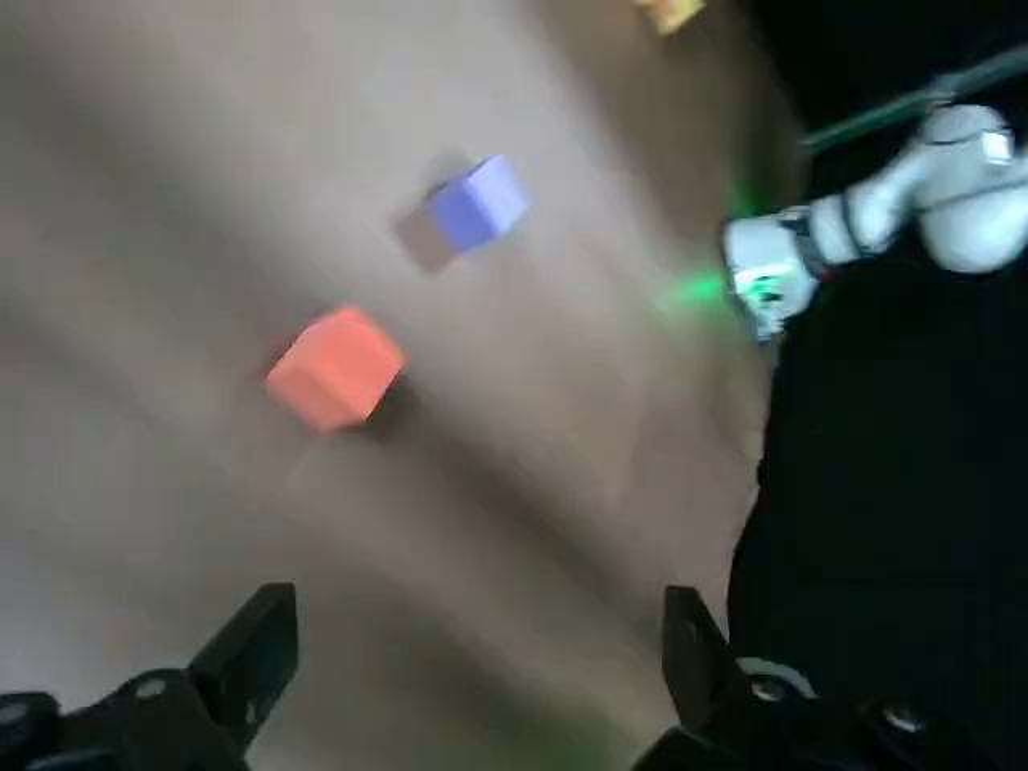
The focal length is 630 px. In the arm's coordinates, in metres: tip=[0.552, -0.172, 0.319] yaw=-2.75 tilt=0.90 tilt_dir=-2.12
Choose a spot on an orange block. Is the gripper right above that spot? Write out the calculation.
Orange block: at (334, 367)
Going straight down, the gripper lands at: (125, 609)
Offset right in the image ≈ 0.085 m
Offset up in the image ≈ 0.164 m
Image right, in the arm's axes = (cos(yaw), sin(yaw)) = (cos(-2.75), sin(-2.75)) = (-0.924, -0.382)
Image up, in the arm's axes = (-sin(yaw), cos(yaw)) = (0.382, -0.924)
Move = offset right × image right + offset up × image up = 0.085 × (-0.924, -0.382) + 0.164 × (0.382, -0.924) = (-0.016, -0.184) m
Target = tip + move = (0.552, -0.172) + (-0.016, -0.184) = (0.536, -0.356) m
Distance to move = √((-0.016)² + (-0.184)²) = 0.185 m
Lined up (within 0.02 m)? 0.185 ≥ 0.02, so no
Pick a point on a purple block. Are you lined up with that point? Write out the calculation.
Purple block: at (477, 203)
Going straight down, the gripper lands at: (125, 609)
Offset right in the image ≈ 0.164 m
Offset up in the image ≈ 0.316 m
Image right, in the arm's axes = (cos(yaw), sin(yaw)) = (cos(-2.75), sin(-2.75)) = (-0.924, -0.382)
Image up, in the arm's axes = (-sin(yaw), cos(yaw)) = (0.382, -0.924)
Move = offset right × image right + offset up × image up = 0.164 × (-0.924, -0.382) + 0.316 × (0.382, -0.924) = (-0.031, -0.355) m
Target = tip + move = (0.552, -0.172) + (-0.031, -0.355) = (0.521, -0.527) m
Distance to move = √((-0.031)² + (-0.355)²) = 0.356 m
Lined up (within 0.02 m)? 0.356 ≥ 0.02, so no
